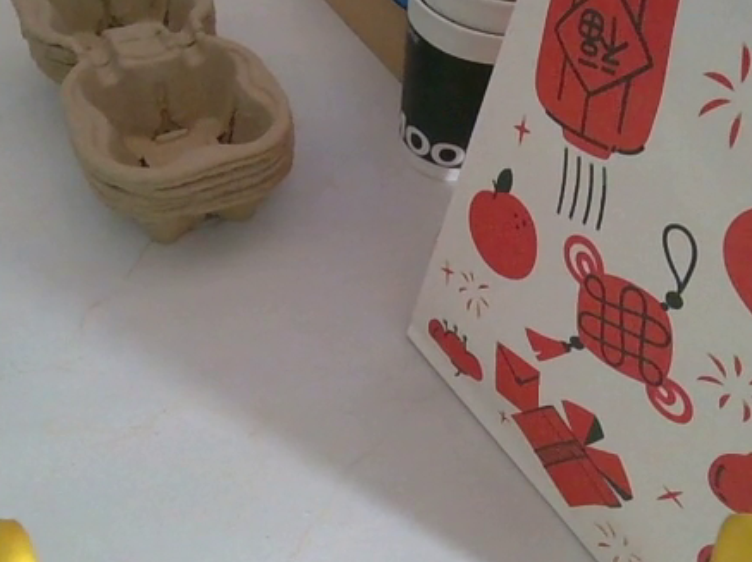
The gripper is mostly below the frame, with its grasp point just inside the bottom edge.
1. Figure out the distance from the fingertips to the bag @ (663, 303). (Unit: mm) Tell me briefly.
I estimate 136 mm.
